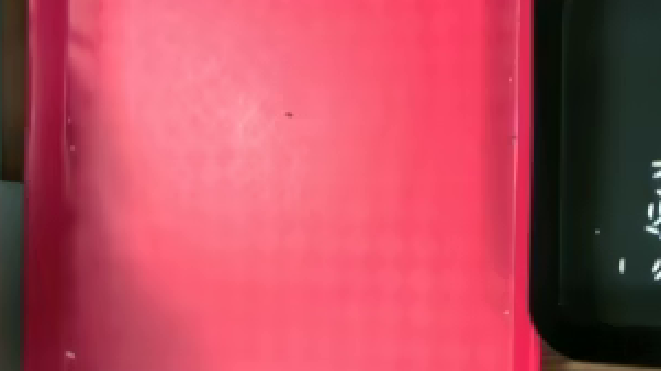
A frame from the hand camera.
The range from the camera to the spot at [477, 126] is 13.7 inches.
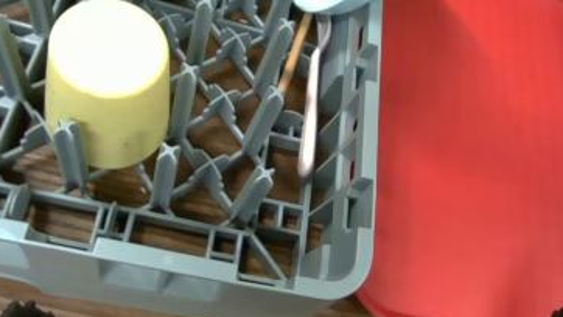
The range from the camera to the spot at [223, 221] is 13.8 inches.
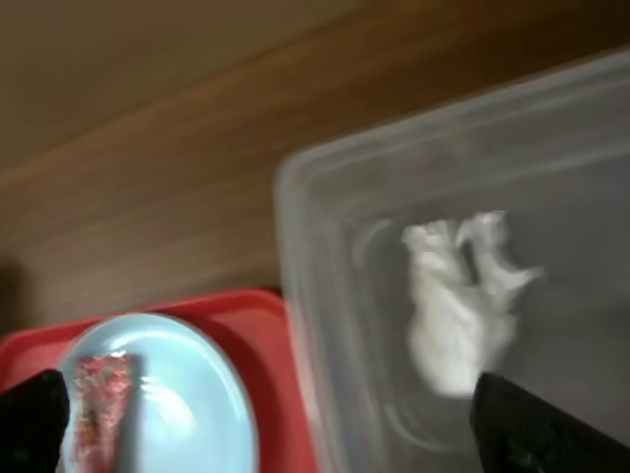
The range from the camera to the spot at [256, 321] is 12.0 inches.
